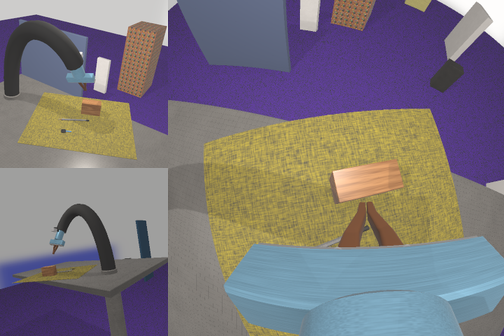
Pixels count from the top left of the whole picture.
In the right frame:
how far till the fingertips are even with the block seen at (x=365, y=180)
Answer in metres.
0.093 m.
